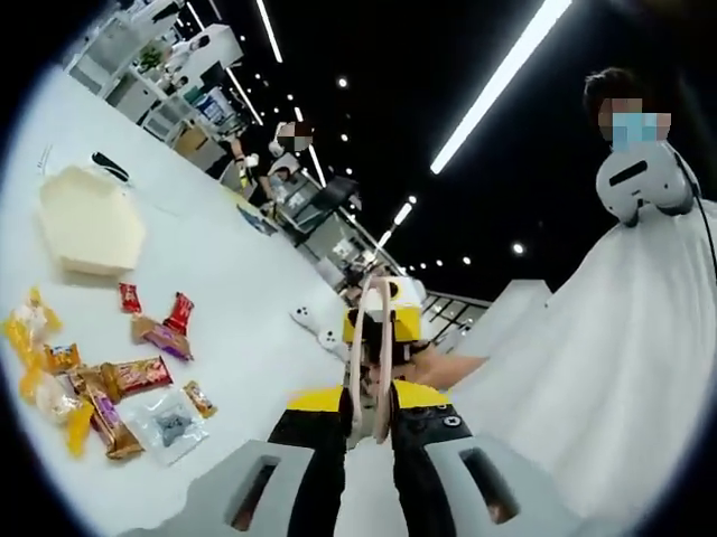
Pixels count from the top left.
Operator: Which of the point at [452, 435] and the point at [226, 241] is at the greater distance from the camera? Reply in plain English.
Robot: The point at [226, 241], I'd say.
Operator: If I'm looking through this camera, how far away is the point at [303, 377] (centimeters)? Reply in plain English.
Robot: Roughly 42.8 cm.
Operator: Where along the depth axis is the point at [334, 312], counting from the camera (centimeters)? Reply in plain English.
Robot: I'd say 121.6 cm.
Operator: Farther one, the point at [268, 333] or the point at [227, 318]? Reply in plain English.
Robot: The point at [268, 333] is farther.
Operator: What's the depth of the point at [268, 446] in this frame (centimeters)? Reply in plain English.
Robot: It's roughly 5.6 cm from the lens.
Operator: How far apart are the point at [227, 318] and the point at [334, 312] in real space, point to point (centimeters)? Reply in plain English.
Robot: Estimated: 86.2 cm.
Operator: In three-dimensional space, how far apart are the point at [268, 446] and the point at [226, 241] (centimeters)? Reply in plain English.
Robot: ~72.0 cm
